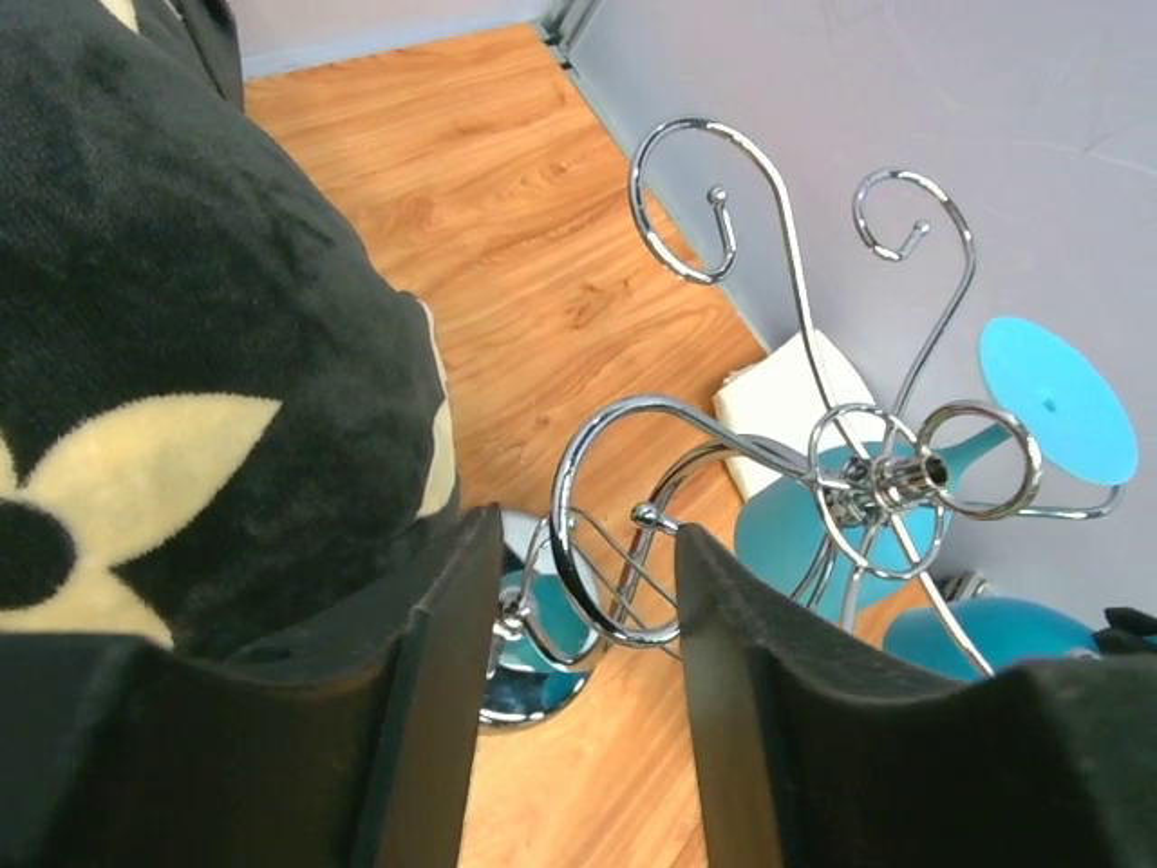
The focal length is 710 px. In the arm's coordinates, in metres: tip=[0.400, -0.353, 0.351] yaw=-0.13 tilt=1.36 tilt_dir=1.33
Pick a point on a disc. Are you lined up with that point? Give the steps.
Disc: pixel (1042, 380)
Where the gripper would land, going straight down: (329, 685)
Offset right in the image ≈ 0.190 m
Offset up in the image ≈ 0.092 m
Image right, in the arm's axes = (cos(yaw), sin(yaw)) = (cos(-0.13), sin(-0.13)) = (0.992, -0.130)
Image up, in the arm's axes = (-sin(yaw), cos(yaw)) = (0.130, 0.992)
Move = offset right × image right + offset up × image up = 0.190 × (0.992, -0.130) + 0.092 × (0.130, 0.992) = (0.200, 0.067) m
New position = tip + move = (0.400, -0.353) + (0.200, 0.067) = (0.600, -0.286) m
Length of the move = √(0.200² + 0.067²) = 0.211 m
Lined up (within 0.02 m)? 0.211 ≥ 0.02, so no
